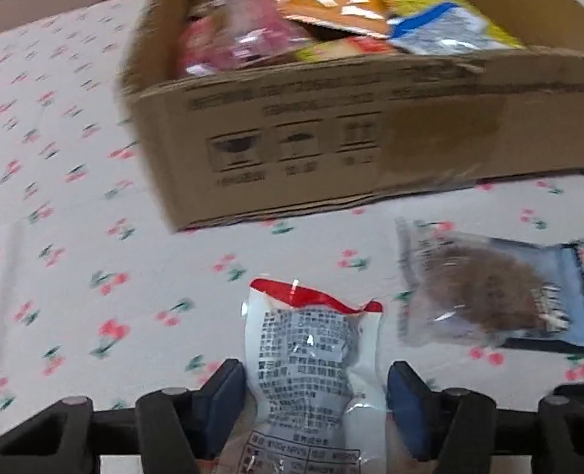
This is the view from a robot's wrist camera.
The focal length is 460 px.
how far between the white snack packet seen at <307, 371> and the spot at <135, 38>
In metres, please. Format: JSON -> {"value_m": 0.153}
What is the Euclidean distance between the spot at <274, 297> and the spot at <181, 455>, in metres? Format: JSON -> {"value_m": 0.102}
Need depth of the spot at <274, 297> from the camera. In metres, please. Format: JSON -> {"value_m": 0.172}
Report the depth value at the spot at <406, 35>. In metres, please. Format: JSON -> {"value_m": 0.252}
